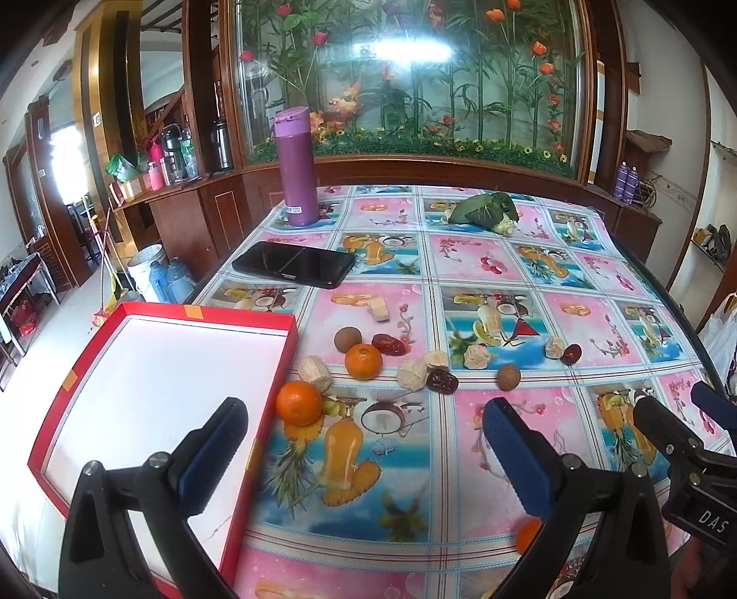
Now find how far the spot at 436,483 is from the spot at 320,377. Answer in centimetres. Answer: around 12.1 centimetres
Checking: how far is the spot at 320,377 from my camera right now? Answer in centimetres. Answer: around 22.1 centimetres
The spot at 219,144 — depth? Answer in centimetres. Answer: around 119.6 centimetres
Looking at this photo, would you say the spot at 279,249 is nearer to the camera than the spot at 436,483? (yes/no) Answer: no
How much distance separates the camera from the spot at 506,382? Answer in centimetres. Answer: around 21.5 centimetres
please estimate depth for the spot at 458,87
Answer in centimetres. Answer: around 94.1 centimetres
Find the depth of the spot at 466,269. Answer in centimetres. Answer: around 36.8 centimetres
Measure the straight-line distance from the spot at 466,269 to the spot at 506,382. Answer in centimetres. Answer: around 19.6 centimetres
